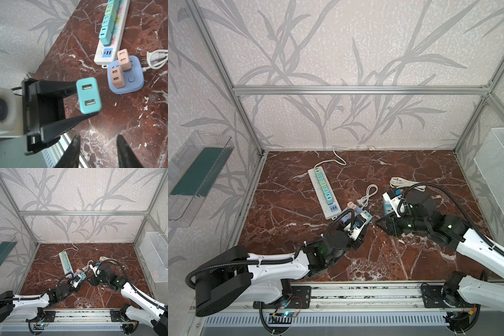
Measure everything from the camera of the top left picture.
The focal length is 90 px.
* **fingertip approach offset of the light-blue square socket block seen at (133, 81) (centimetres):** 17
